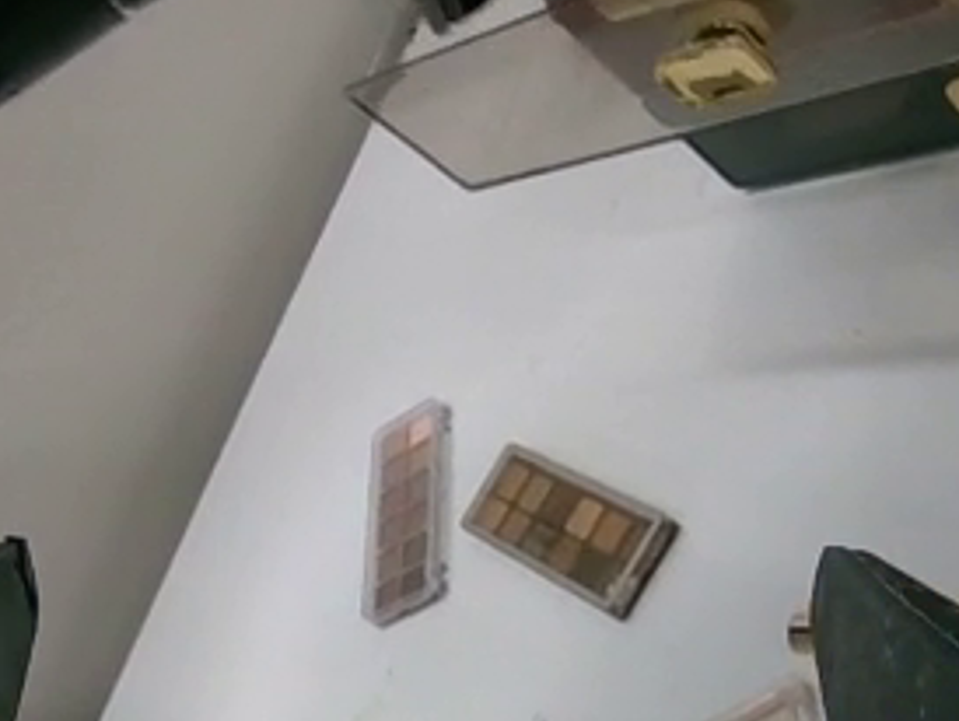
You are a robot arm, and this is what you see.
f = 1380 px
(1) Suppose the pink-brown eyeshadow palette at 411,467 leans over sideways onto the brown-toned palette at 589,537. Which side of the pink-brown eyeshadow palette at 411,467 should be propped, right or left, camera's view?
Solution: right
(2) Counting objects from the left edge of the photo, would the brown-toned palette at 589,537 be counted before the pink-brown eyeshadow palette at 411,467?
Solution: no
